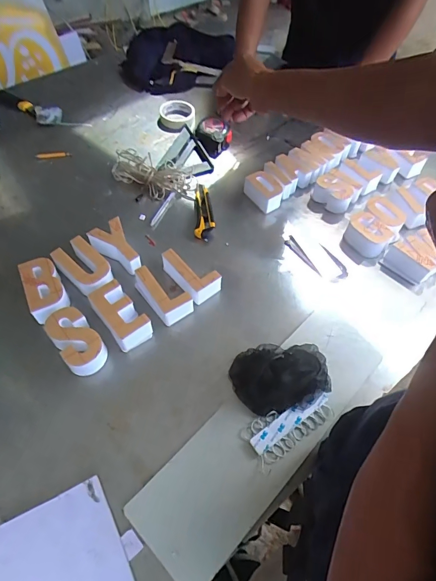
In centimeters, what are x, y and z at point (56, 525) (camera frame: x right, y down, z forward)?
(-21.0, 30.7, 48.9)

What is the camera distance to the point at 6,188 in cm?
83.1

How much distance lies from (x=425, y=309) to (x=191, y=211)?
510mm

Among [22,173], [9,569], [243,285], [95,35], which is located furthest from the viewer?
[95,35]

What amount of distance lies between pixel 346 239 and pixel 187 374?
17.28 inches

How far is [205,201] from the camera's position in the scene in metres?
0.810

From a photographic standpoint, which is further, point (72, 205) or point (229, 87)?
point (72, 205)

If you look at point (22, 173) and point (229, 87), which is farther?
point (22, 173)

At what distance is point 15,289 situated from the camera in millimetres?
693

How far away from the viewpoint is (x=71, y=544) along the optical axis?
18.98 inches

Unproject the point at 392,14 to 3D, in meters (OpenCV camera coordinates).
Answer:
(0.452, -0.712, 0.971)

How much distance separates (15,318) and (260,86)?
0.549 metres

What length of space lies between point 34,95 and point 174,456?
983 millimetres

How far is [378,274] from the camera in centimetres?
74.6

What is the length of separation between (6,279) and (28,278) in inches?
3.65

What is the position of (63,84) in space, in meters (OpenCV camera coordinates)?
(-0.406, -0.541, 0.989)

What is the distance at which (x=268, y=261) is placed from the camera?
758 mm

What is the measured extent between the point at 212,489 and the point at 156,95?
976 millimetres

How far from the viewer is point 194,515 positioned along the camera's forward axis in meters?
0.508

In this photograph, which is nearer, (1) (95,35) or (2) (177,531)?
(2) (177,531)

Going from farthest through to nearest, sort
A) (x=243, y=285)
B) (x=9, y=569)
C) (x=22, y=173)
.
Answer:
(x=22, y=173)
(x=243, y=285)
(x=9, y=569)

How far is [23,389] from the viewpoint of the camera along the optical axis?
59.3 cm

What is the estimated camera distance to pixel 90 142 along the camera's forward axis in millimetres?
924
